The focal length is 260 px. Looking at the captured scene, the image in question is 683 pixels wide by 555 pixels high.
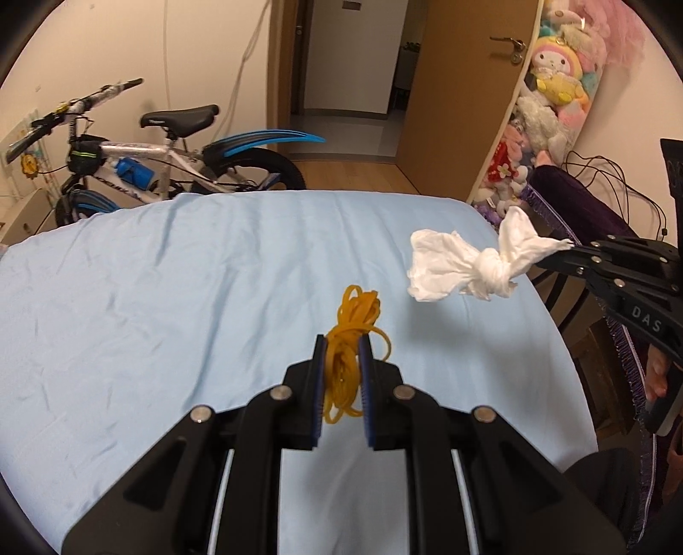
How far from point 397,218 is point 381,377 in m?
0.380

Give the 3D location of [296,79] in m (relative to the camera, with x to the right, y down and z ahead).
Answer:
(-0.458, -1.920, 1.971)

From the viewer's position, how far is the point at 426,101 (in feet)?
3.833

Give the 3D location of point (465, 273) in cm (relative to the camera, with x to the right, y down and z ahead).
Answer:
(8.7, -0.3, 17.2)

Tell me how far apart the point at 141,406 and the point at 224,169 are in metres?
0.733

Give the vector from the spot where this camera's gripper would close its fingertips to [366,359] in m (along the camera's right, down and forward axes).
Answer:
(0.009, -0.004, -0.034)

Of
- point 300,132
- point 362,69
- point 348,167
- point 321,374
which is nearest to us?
point 321,374

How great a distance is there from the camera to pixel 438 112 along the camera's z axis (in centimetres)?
109.5

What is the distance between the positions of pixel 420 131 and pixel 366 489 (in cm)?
158.7

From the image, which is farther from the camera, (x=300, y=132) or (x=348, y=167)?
(x=348, y=167)

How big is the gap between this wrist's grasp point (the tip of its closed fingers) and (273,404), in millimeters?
63

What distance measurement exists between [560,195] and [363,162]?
1.388 metres

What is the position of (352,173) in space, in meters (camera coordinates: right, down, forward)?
(0.055, -0.646, 1.529)

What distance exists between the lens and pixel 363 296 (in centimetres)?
14.0

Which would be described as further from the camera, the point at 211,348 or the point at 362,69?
the point at 362,69

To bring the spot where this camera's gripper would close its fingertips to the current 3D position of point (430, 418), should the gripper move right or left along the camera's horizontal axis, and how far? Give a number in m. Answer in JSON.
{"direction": "right", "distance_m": 0.025}

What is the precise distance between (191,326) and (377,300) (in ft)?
0.767

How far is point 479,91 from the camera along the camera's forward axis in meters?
0.764

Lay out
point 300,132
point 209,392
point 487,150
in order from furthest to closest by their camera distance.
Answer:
point 487,150
point 300,132
point 209,392

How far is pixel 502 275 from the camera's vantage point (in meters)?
0.142

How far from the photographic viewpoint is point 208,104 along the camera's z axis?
0.728m

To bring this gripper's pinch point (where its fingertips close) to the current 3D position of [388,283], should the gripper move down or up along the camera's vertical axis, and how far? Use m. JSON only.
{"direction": "up", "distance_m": 0.028}

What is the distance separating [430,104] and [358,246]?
1.263m

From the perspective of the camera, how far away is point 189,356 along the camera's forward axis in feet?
0.788

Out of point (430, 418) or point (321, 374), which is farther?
point (321, 374)

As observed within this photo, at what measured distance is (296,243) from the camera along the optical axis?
366 mm

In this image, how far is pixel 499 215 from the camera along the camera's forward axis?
0.767 metres
